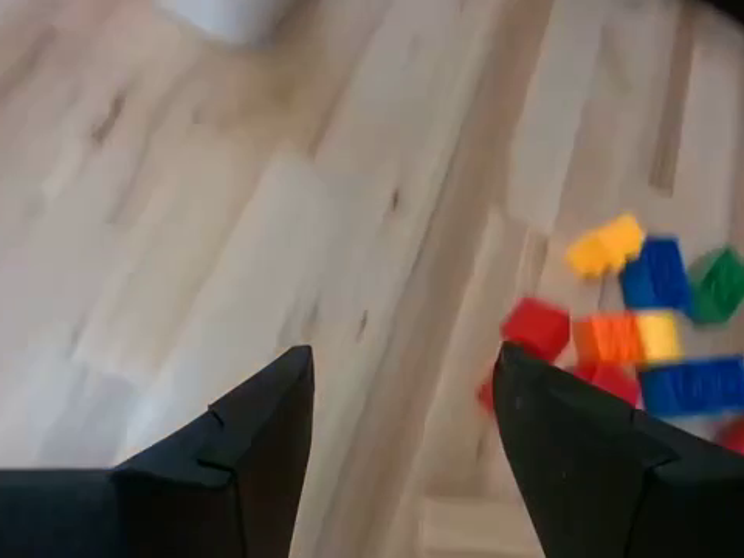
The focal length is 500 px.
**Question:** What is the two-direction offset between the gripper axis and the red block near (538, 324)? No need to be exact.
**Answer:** Right 92 mm, then down 62 mm

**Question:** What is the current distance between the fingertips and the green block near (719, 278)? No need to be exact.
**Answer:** 313 mm

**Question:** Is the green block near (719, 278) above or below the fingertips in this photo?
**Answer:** Above

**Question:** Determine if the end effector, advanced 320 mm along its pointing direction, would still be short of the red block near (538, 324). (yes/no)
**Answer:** No

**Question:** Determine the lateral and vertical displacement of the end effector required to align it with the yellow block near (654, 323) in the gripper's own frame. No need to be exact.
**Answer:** Right 169 mm, then down 68 mm

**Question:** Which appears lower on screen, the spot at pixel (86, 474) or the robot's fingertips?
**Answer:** The spot at pixel (86, 474)

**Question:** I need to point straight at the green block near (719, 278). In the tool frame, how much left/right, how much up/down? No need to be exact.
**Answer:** Right 227 mm, then down 52 mm

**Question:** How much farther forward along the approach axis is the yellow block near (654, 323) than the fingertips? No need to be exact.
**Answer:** 176 mm

